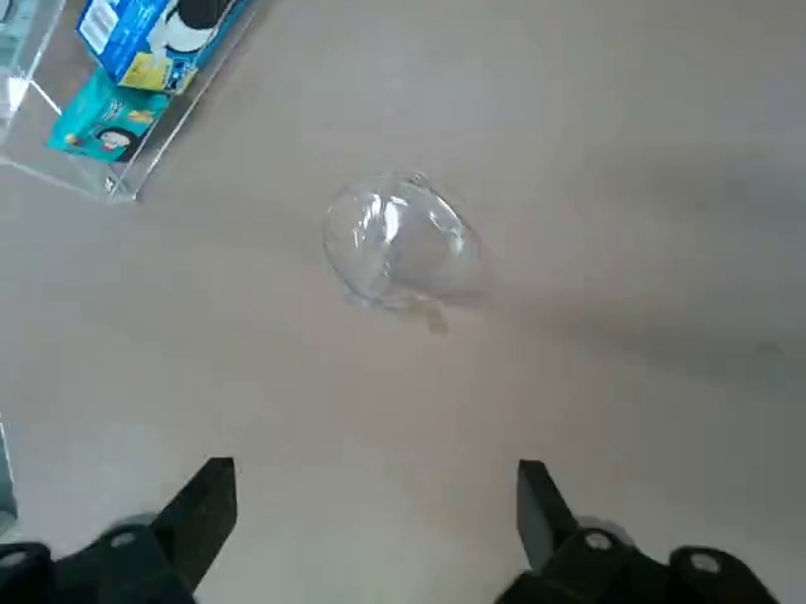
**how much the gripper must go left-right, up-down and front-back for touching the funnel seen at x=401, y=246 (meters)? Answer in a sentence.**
The funnel seen at x=401, y=246 is 0.000 m to the right, 0.071 m up and 0.264 m forward.

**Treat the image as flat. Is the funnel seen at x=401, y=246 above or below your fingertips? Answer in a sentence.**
In the image, the funnel seen at x=401, y=246 is above the fingertips.

